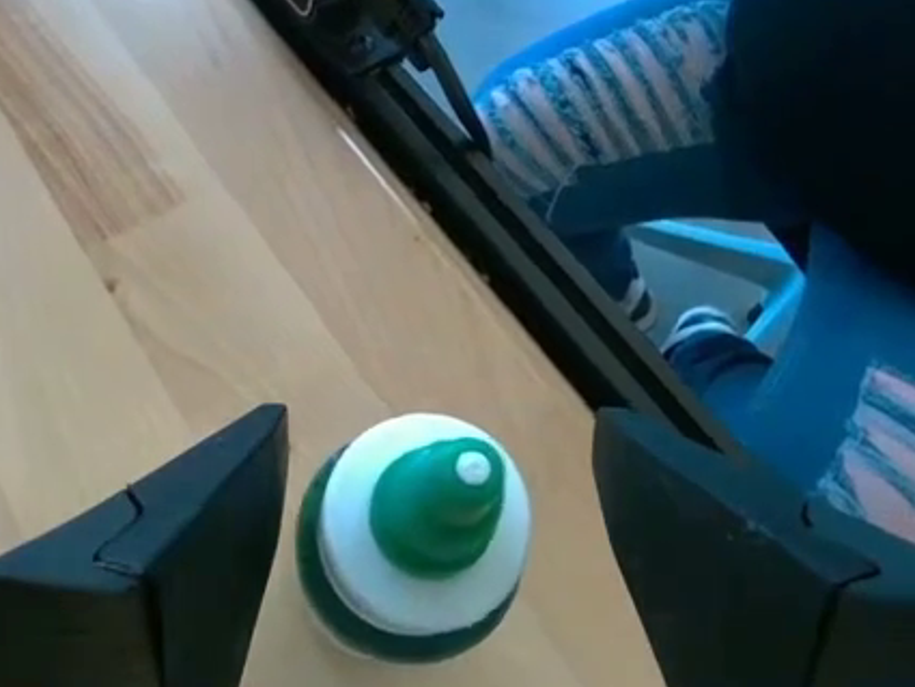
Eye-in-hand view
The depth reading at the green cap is 8.1 centimetres.
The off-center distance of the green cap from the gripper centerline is 0.5 centimetres left.
